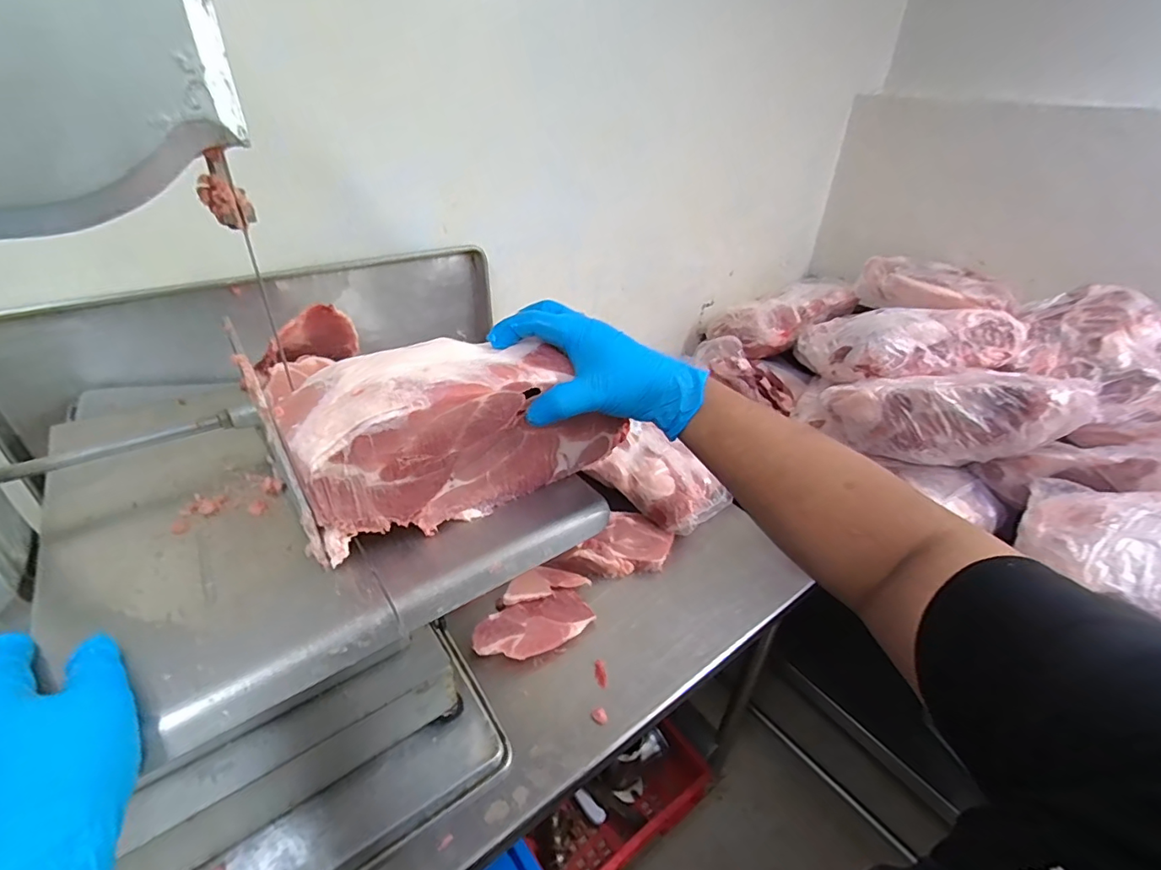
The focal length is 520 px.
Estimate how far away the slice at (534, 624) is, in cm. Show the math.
Endpoints: (472, 648), (591, 609)
Physical span ~ 18.2 cm
Apparent span = sqrt((591 - 472)**2 + (648 - 609)**2) = 125 px
Distance from the camera = focal length * physical span / apparent span = 520 * 18.2 / 125 = 75.7 cm
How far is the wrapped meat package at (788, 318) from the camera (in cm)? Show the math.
Endpoints: (707, 339), (851, 288)
Physical span ~ 36.5 cm
Apparent span = sqrt((851 - 707)**2 + (339 - 288)**2) = 153 px
Distance from the camera = focal length * physical span / apparent span = 520 * 36.5 / 153 = 124.1 cm
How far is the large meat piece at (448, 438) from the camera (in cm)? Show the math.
Endpoints: (321, 533), (625, 424)
Physical span ~ 26.8 cm
Apparent span = sqrt((625 - 321)**2 + (533 - 424)**2) = 323 px
Distance from the camera = focal length * physical span / apparent span = 520 * 26.8 / 323 = 43.1 cm
